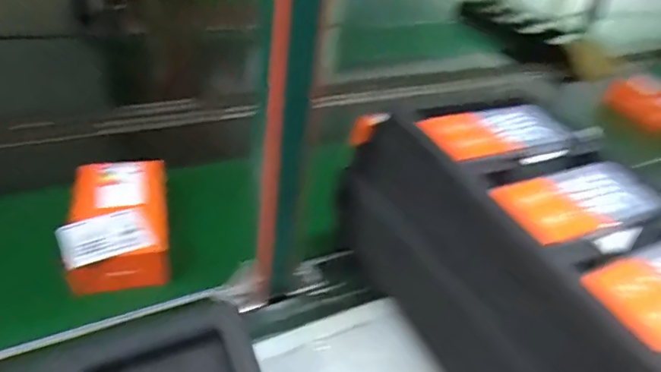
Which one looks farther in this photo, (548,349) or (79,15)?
(79,15)

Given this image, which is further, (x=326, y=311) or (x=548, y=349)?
(x=326, y=311)

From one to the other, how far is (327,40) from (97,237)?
2231 millimetres

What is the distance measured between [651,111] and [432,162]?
1036mm

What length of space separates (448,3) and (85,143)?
91.34 inches

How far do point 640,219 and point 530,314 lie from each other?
149mm

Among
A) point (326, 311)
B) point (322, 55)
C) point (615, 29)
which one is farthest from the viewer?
point (322, 55)

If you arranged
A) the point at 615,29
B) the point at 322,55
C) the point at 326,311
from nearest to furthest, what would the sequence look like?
the point at 326,311
the point at 615,29
the point at 322,55

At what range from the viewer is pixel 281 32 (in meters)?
0.38

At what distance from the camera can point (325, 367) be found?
1.684 ft

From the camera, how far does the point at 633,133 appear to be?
4.194ft

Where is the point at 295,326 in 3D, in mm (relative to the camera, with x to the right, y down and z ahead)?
(-38, 157, 544)

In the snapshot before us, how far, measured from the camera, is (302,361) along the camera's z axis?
1.673ft

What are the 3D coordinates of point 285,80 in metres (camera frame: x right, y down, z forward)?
(-0.038, -0.089, 0.412)

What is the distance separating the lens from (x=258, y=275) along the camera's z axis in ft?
1.74

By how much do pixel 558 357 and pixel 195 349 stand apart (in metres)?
0.31

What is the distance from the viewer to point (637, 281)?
399 mm

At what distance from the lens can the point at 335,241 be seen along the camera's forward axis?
2.226 feet

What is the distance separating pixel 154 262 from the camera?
1.807ft

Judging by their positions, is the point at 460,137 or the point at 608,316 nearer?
the point at 608,316

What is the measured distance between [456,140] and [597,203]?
0.15m

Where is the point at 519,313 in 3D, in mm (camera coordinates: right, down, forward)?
(175, 118, 452)

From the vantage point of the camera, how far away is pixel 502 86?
5.176ft
